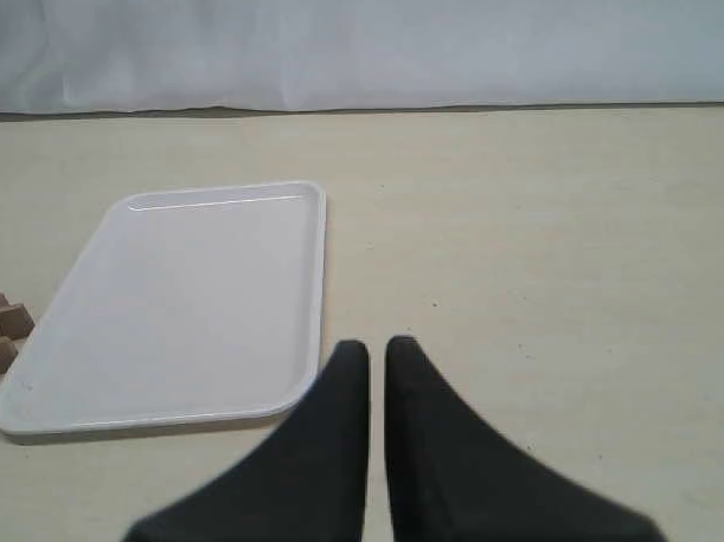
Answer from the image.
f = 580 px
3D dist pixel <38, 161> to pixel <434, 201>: 42.8 centimetres
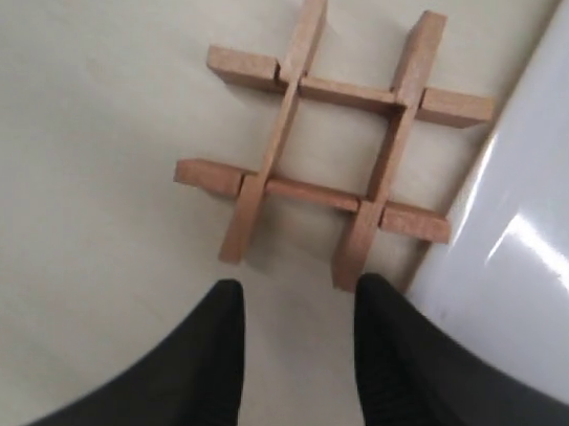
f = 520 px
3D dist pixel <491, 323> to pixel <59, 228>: 13.9 centimetres
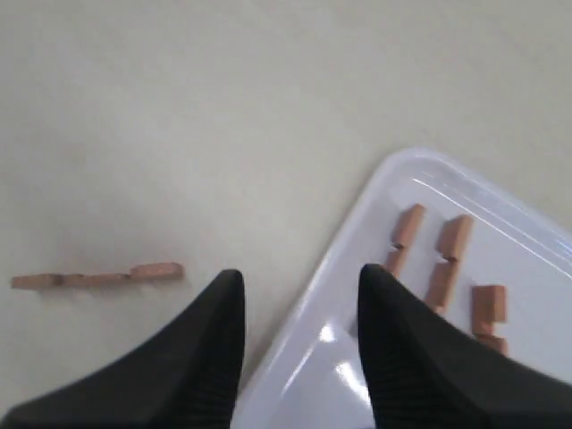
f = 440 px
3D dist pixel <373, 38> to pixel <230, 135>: 11.3 centimetres
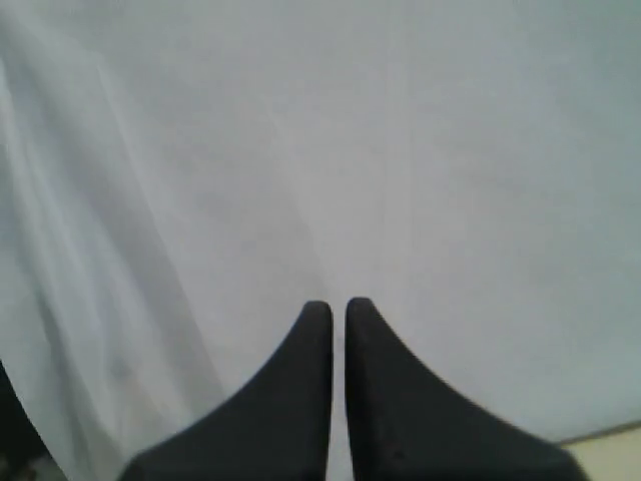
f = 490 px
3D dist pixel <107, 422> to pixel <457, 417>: 64.0 centimetres
